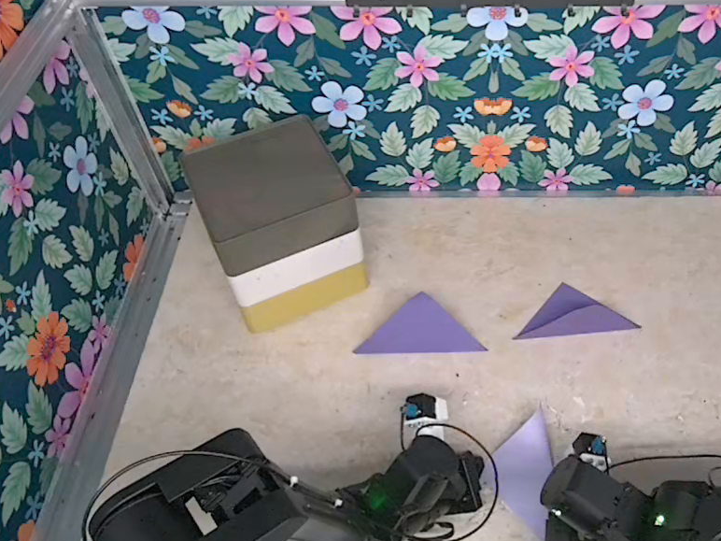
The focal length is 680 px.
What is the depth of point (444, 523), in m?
0.808
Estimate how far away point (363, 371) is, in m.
1.006
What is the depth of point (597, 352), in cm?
102.4
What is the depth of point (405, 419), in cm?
83.6
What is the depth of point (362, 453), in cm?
93.0
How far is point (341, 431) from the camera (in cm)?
94.5
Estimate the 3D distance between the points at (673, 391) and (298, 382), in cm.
54.4
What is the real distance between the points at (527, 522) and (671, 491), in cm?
27.3
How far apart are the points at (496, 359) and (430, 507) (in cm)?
31.8
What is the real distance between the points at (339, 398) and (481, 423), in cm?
20.6
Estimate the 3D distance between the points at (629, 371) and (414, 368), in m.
0.320
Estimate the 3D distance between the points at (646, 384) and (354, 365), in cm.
42.9
